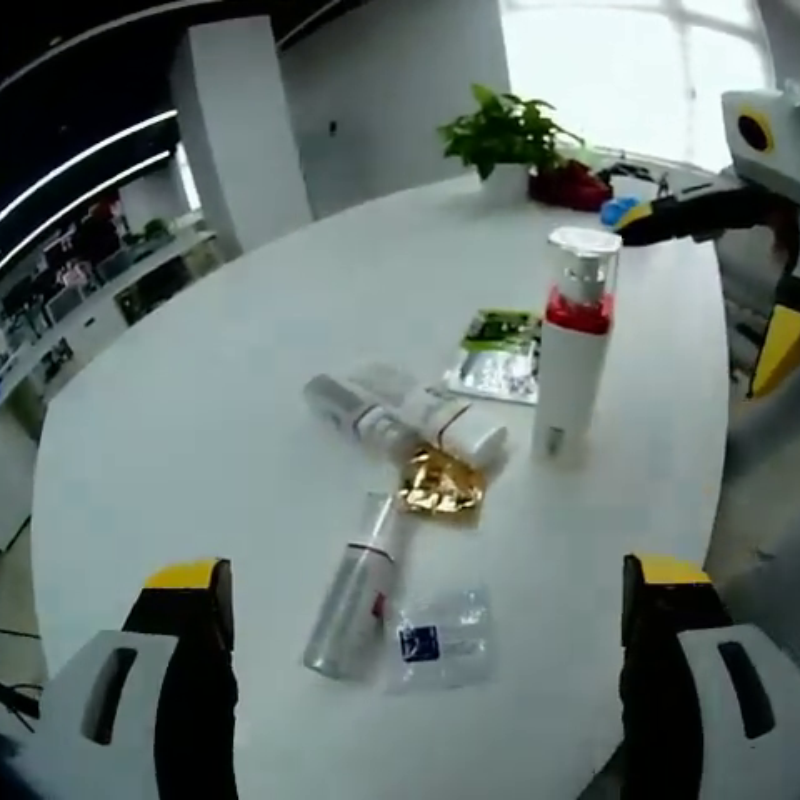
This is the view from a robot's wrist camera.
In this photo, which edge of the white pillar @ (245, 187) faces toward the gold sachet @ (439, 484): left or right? Right.
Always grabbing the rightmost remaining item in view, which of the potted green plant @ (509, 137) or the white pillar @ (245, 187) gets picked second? The white pillar.
